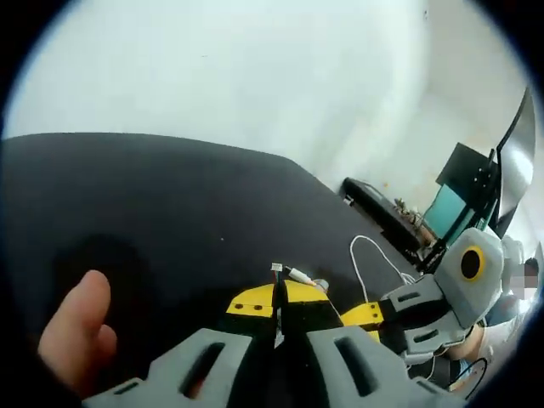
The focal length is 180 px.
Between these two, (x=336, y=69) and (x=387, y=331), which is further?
(x=336, y=69)

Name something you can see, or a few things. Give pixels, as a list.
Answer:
- thin wire (276, 274)

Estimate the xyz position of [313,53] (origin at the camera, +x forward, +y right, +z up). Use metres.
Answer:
(0.327, 0.091, 0.373)

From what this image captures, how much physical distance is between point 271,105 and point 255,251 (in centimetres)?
35.8

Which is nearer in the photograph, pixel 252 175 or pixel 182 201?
pixel 182 201

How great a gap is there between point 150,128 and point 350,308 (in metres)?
0.399

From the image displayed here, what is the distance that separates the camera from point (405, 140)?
4.885 feet

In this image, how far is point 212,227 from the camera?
0.533 ft

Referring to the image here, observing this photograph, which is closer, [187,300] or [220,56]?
[187,300]

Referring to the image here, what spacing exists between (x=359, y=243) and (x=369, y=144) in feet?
2.953

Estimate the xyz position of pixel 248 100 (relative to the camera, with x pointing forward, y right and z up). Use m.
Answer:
(0.342, -0.061, 0.221)

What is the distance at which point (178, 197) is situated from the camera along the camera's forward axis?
168 millimetres

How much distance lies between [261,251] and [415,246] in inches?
45.79

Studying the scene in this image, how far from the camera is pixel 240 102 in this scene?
33.3 cm

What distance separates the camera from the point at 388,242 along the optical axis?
16.02 inches

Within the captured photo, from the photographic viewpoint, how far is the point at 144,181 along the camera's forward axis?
0.154 m

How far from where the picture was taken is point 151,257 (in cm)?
10.1

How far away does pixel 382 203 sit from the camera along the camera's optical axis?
1071mm
